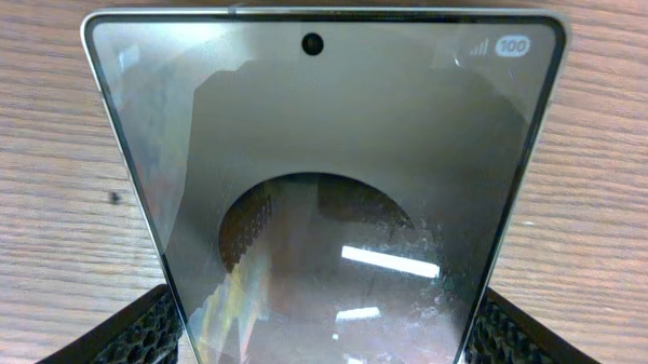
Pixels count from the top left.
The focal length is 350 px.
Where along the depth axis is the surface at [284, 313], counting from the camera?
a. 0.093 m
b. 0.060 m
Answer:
a.
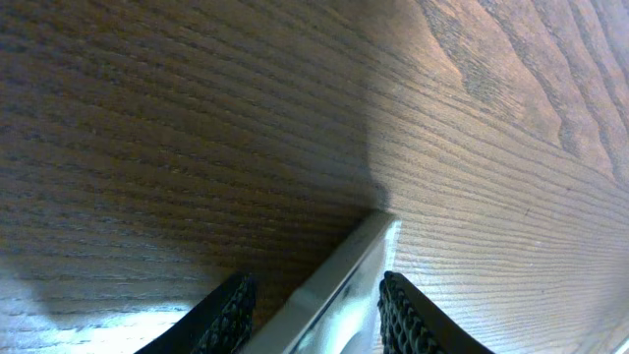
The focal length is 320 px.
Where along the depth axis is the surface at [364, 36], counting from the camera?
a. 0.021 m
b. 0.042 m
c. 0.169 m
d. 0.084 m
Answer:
d.
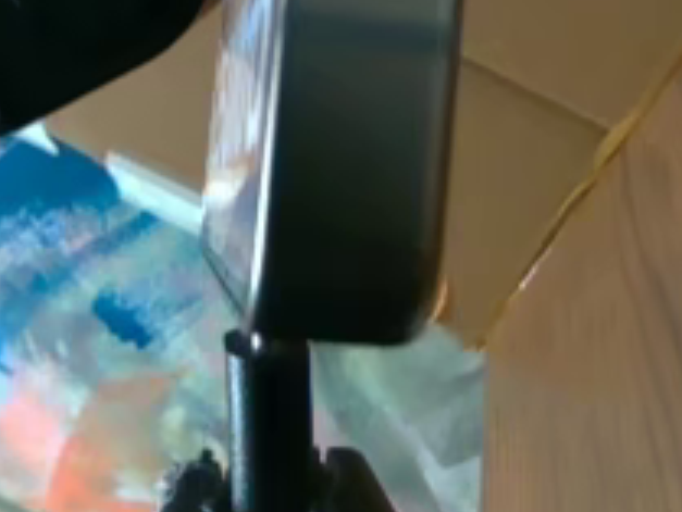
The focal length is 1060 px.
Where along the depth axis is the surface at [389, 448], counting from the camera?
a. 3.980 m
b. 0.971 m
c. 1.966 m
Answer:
b.
